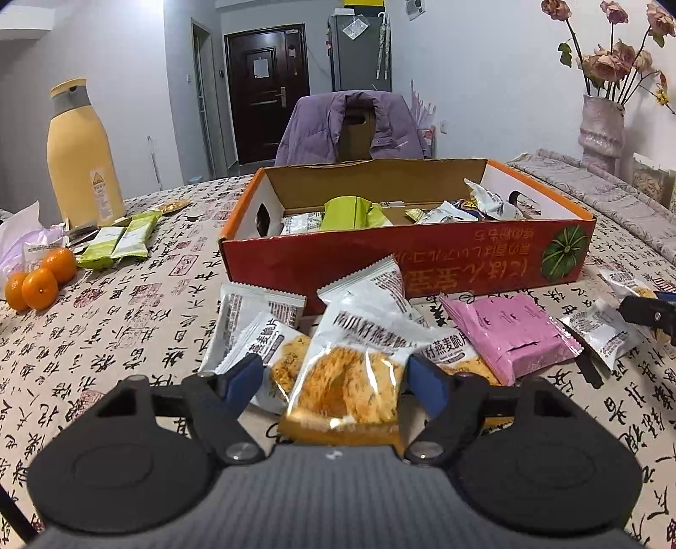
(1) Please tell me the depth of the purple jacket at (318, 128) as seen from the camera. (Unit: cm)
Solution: Looks like 110.8 cm.
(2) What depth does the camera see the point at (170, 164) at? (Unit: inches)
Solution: Approximately 92.0 in.
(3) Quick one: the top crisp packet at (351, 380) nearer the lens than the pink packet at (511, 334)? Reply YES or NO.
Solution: YES
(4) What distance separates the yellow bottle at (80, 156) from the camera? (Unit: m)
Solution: Somewhere near 0.389 m.
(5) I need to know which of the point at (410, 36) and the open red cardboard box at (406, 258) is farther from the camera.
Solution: The point at (410, 36) sits farther back.
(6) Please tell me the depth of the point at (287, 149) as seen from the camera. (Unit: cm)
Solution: About 116.4 cm.
